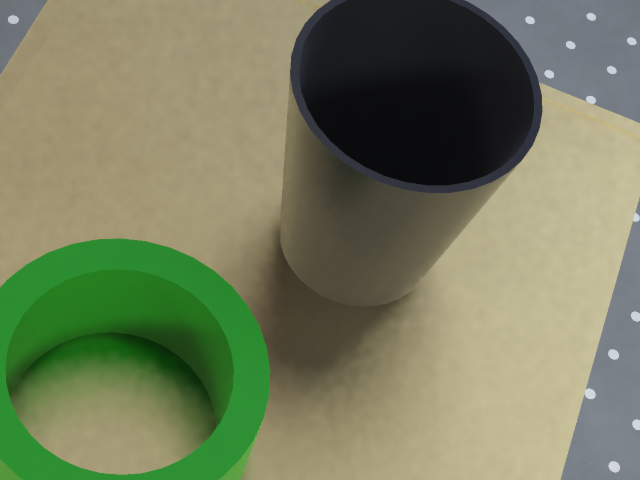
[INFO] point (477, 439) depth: 22 inches
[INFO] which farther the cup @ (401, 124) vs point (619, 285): Point (619, 285)
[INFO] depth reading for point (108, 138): 23 inches
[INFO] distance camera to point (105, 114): 24 inches
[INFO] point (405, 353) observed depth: 22 inches
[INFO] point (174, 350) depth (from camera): 22 inches
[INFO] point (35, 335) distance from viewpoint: 20 inches
